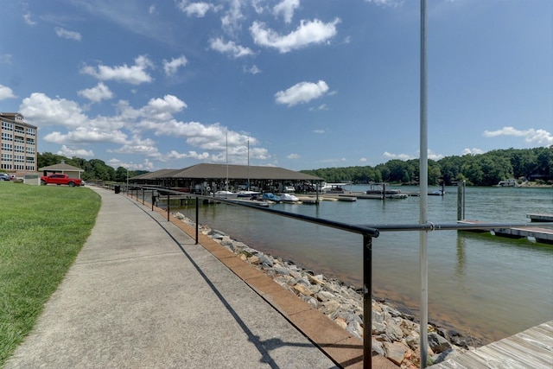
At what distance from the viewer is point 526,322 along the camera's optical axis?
18.8ft

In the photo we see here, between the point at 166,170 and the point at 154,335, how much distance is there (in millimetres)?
72301

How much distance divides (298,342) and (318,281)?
4984mm

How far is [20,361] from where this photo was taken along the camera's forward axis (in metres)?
1.76

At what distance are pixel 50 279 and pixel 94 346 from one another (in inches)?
69.2

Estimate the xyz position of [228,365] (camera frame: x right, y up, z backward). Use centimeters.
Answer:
(-30, -114, -174)

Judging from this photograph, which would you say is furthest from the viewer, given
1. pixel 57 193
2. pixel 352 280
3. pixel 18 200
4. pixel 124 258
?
pixel 57 193

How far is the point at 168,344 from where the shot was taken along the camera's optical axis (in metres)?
1.97

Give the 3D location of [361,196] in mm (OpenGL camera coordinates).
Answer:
(16388, -2329, -53125)

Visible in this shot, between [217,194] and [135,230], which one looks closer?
[135,230]

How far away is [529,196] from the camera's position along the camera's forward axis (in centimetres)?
5416

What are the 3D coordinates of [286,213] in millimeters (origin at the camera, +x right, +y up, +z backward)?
(84, -247, -2322)

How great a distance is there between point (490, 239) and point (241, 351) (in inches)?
726

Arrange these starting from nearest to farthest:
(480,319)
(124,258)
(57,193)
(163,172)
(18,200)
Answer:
(124,258), (480,319), (18,200), (57,193), (163,172)

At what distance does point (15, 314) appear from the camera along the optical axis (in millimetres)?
2309

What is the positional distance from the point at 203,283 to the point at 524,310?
7468mm

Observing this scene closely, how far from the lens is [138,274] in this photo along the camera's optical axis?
3.48 meters

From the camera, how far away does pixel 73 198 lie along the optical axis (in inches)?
643

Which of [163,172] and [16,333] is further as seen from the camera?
[163,172]

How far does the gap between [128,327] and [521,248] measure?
1698 centimetres

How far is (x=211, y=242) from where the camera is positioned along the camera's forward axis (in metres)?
5.18

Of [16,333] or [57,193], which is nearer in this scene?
[16,333]

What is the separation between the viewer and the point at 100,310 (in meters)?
2.49
